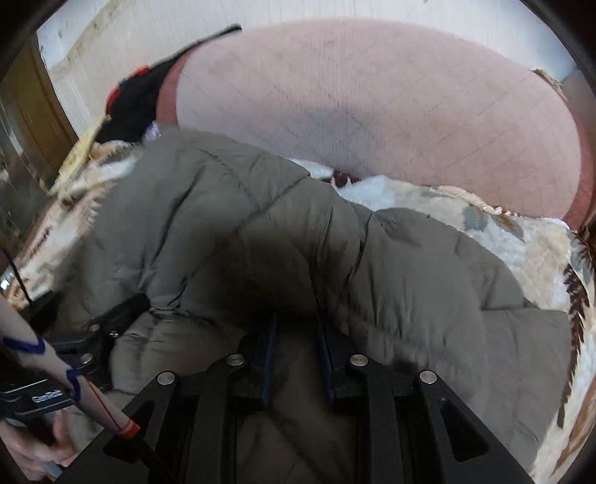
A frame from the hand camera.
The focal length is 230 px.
1. Is pixel column 343, row 177 further back in the scene than pixel column 219, row 367? (Y/N)
Y
2. I want to know how far pixel column 264, row 308 is from pixel column 343, row 177. I need it in centimeters. Leave out the unit.
21
3. Give an estimate of the distance between pixel column 231, row 81 and pixel column 219, row 367. I need it in centimeters. Leave out the unit.
31
4. Tell me the distance between pixel column 446, row 131 and pixel column 243, row 77. I need it in centimeters. Leave out the unit.
25
5. Does pixel column 264, row 308 sit beyond the 7 centimetres mark from the camera? (Y/N)
Y
6. closer one? pixel column 231, row 81 / pixel column 406, row 118
pixel column 406, row 118
7. What's the camera's distance to pixel column 243, row 77? I need it in centimeters. Leave out the unit.
22
8. what is distance of pixel column 446, row 131 to the camera
I need it in centimeters. Leave out the unit.
18
